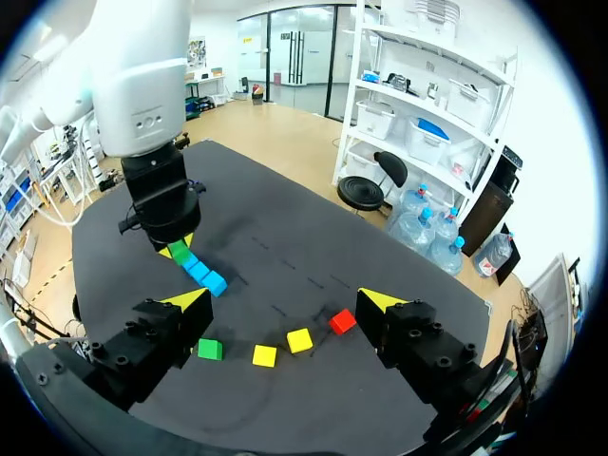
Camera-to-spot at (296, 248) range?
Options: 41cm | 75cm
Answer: 41cm
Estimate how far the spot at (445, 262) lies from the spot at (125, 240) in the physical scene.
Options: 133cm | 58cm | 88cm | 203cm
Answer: 133cm
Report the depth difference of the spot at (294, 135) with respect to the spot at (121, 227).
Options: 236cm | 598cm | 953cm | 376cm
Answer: 236cm
